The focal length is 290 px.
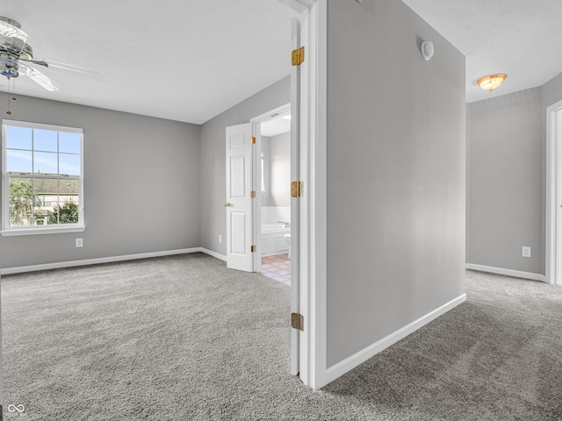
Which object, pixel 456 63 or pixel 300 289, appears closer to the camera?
pixel 300 289

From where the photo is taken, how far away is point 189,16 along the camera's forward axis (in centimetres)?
240

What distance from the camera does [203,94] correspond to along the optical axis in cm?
410

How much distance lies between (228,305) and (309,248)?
1591 mm

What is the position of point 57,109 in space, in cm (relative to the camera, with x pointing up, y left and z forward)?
(152, 335, 429)

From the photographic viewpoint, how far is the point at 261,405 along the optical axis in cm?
146

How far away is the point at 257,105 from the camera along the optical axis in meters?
4.02

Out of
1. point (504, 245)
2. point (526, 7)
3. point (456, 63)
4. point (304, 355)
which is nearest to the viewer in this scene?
point (304, 355)

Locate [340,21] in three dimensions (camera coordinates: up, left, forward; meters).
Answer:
(1.10, -0.34, 1.66)

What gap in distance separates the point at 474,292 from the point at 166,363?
3204mm

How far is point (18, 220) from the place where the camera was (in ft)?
13.5

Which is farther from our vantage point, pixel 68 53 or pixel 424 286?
pixel 68 53

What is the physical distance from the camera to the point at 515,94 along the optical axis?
12.6 ft

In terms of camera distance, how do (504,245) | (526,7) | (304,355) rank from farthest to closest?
1. (504,245)
2. (526,7)
3. (304,355)

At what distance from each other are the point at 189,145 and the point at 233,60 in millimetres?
2756

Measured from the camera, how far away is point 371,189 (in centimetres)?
188

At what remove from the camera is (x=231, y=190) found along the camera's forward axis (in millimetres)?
4402

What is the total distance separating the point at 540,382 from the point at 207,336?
6.96ft

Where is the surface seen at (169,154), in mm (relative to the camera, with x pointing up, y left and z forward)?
(1039, 2071, 5332)

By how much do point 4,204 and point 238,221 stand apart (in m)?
3.21

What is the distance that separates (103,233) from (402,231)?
4.62m

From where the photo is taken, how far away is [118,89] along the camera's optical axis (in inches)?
153

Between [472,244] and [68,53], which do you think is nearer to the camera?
[68,53]
